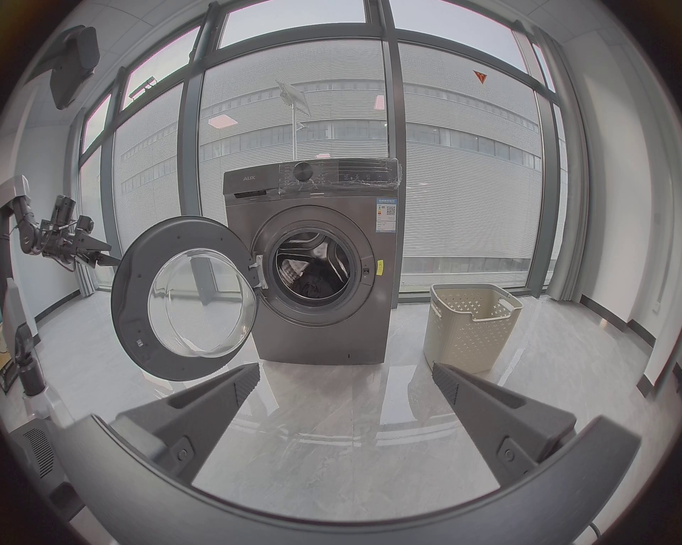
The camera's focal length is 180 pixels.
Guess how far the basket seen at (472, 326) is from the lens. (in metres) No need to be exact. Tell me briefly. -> Seen from the camera, the basket seen at (472, 326) lies at a depth of 0.57 metres.
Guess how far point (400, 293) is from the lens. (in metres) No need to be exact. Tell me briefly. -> Seen from the camera, point (400, 293) lies at a depth of 1.34 metres.
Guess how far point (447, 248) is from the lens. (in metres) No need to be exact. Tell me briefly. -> Seen from the camera, point (447, 248) lies at a depth of 1.21 metres.
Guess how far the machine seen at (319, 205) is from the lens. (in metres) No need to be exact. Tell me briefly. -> Seen from the camera, the machine seen at (319, 205) lies at a depth of 0.56 metres.
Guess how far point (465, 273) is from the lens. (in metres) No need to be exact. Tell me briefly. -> Seen from the camera, point (465, 273) lies at a depth of 1.29 metres.
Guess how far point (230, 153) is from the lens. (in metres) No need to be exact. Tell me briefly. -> Seen from the camera, point (230, 153) lies at a depth of 1.04 metres.
